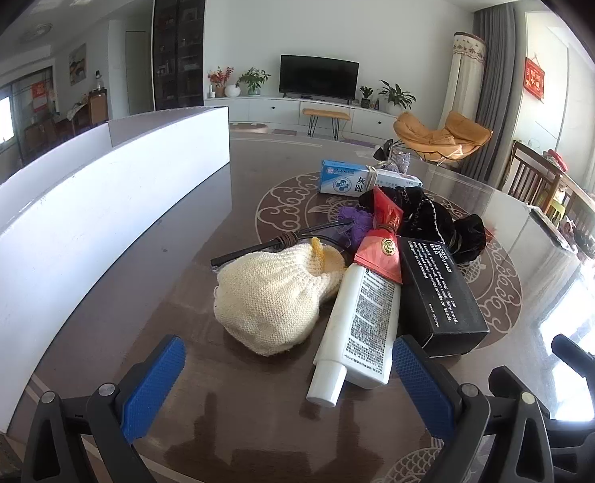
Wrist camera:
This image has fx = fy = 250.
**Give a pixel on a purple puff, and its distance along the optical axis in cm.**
(353, 225), 23.6 cm

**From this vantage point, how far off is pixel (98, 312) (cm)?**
14.6 cm.

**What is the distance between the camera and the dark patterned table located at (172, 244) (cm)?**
21.8 cm.

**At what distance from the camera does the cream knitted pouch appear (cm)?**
12.9 cm.

